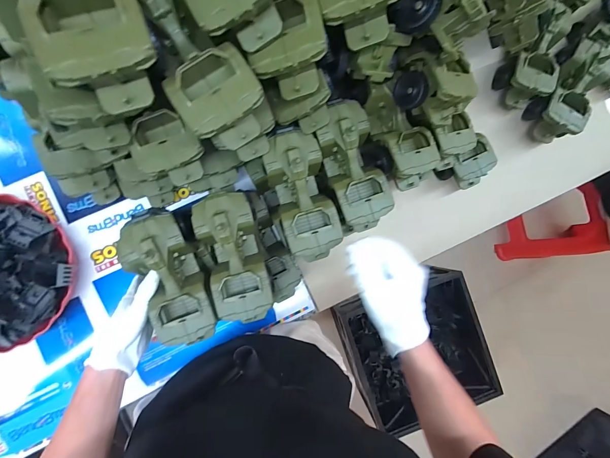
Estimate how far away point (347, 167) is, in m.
0.40
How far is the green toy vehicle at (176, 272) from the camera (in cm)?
39.7
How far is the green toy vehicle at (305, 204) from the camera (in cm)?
41.5
